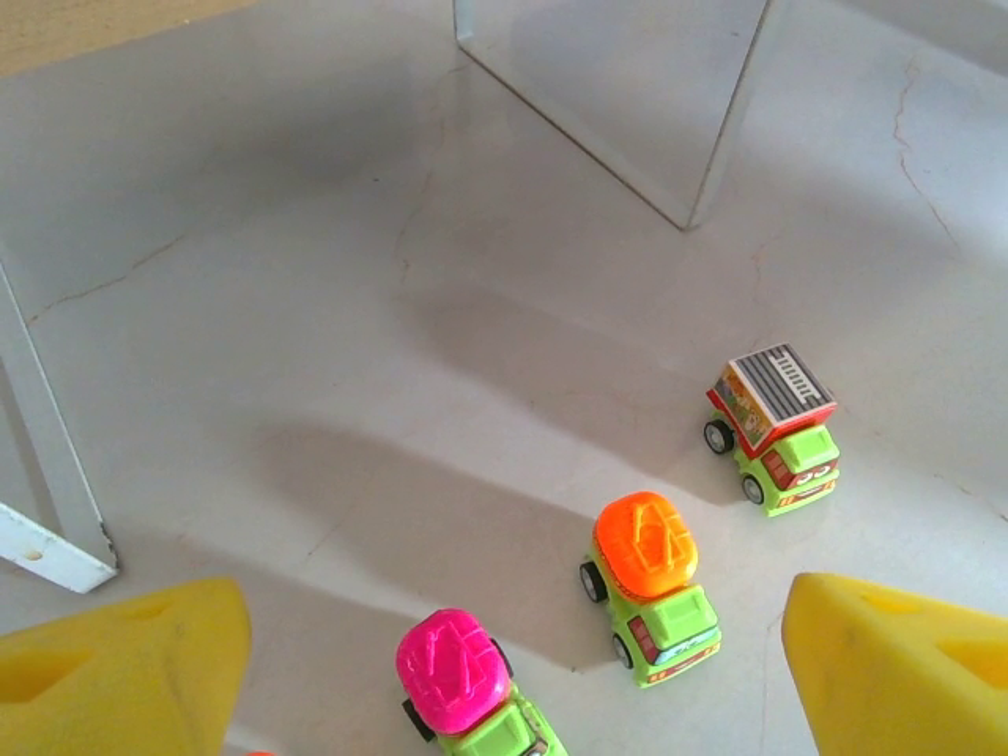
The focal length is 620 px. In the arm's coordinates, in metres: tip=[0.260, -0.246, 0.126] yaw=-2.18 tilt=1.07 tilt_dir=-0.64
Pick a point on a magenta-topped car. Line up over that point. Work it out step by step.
Magenta-topped car: at (466, 704)
Going straight down, the gripper lands at: (500, 693)
Offset right in the picture: about -0.008 m
Offset up in the picture: about -0.002 m
Picture right, in the arm's axes = (cos(yaw), sin(yaw)) = (cos(-2.18), sin(-2.18)) = (-0.572, -0.820)
Picture up, in the arm's axes = (-sin(yaw), cos(yaw)) = (0.820, -0.572)
Move = offset right * picture right + offset up * picture up = -0.008 * (-0.572, -0.820) + (-0.002) * (0.820, -0.572) = (0.003, 0.008) m
New position = tip + move = (0.260, -0.246) + (0.003, 0.008) = (0.263, -0.238) m
Distance to move = sqrt(0.003^2 + 0.008^2) = 0.009 m
Lined up to begin with (within 0.02 m)? 0.009 < 0.02, so yes
